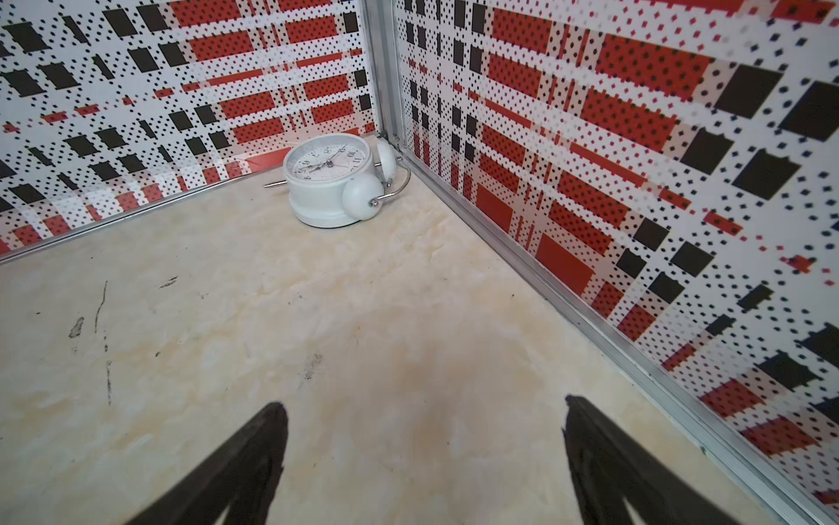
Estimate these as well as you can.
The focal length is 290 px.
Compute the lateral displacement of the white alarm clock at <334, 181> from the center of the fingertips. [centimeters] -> left 9.6 cm
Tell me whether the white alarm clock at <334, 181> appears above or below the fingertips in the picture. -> above
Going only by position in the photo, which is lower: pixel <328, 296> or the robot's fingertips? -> the robot's fingertips
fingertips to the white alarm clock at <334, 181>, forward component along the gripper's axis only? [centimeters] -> 25.6 cm
